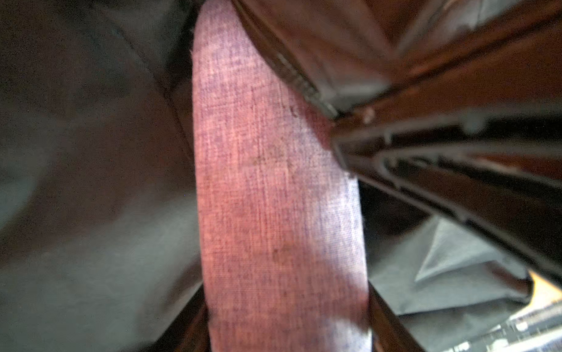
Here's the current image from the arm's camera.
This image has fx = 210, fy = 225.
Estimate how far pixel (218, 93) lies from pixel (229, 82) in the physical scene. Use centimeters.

It comes to 0.6 cm.

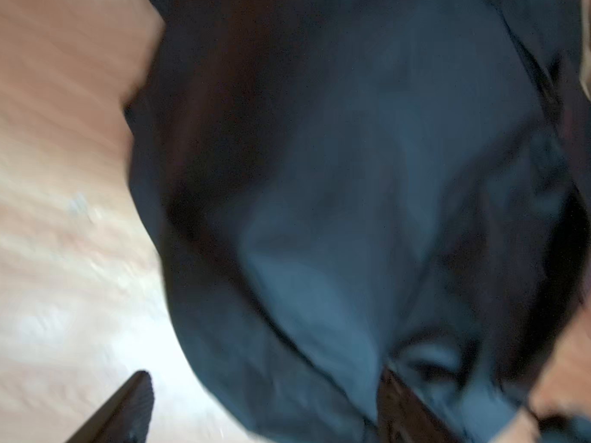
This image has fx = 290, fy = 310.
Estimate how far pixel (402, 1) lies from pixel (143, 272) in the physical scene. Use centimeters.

It comes to 23.2 cm.

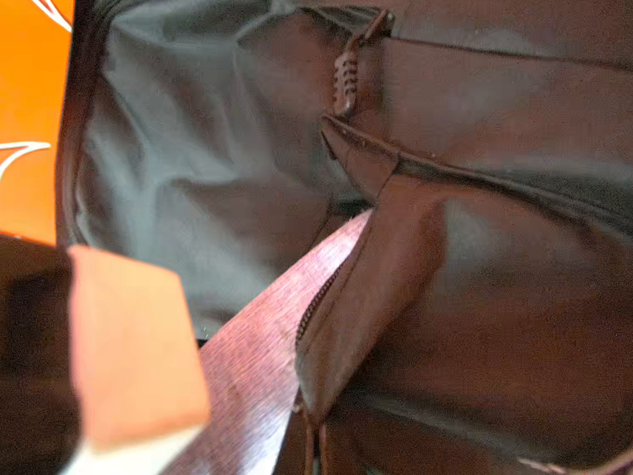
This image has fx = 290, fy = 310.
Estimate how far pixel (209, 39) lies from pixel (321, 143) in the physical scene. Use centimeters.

It comes to 10.4 cm.

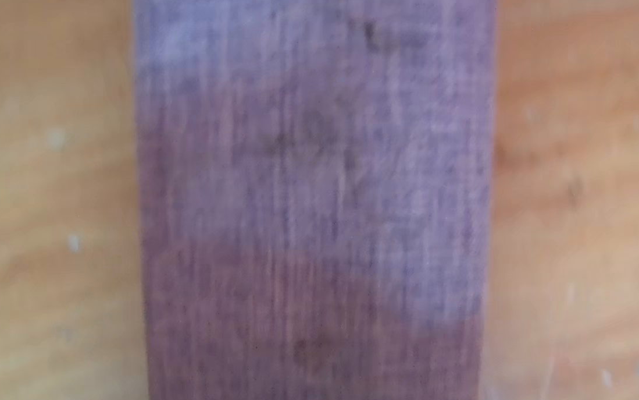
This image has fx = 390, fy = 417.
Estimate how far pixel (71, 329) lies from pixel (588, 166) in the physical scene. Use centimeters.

It comes to 13.3 cm.

